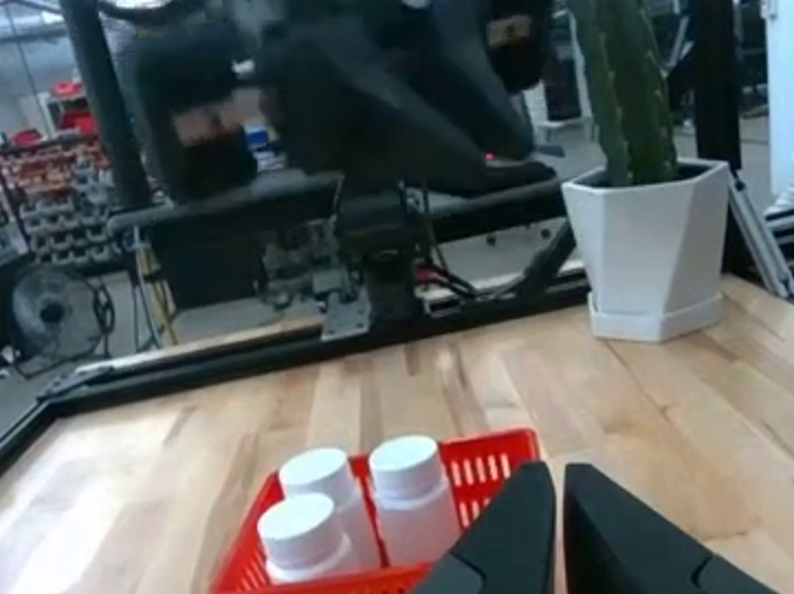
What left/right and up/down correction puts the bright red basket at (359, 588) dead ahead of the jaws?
2.7 inches left, 5.4 inches down
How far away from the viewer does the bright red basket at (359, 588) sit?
about 12.0 inches
